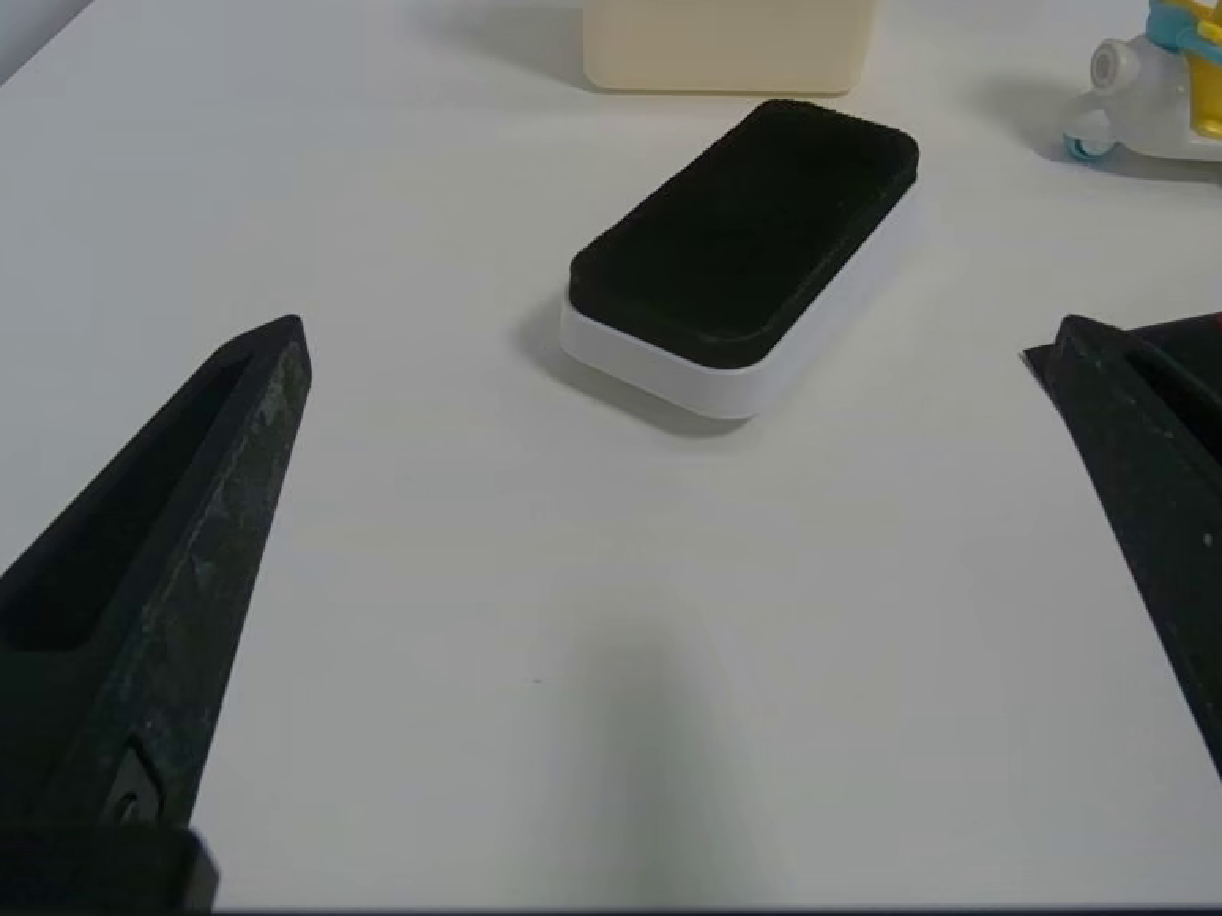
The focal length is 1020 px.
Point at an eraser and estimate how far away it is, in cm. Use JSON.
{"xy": [726, 281], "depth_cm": 25.4}
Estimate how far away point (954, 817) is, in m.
0.184
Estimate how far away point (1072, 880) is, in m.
0.176
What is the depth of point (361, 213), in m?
0.332
